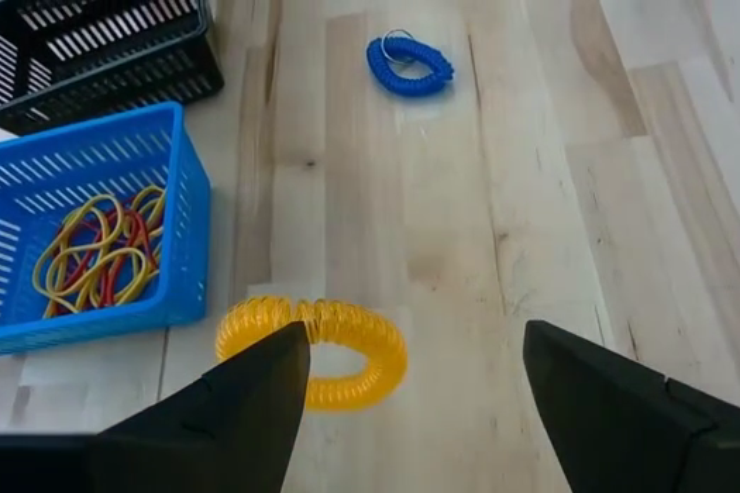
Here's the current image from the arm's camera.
[request] By how much should the gripper move forward to bring its tips level with the blue basket at column 7, row 211 (cm)? Round it.
[reply] 17 centimetres ahead.
[request] Is the blue basket at column 7, row 211 left or right of the gripper, and by how much (cm)? Round it.
[reply] Approximately 24 centimetres left.
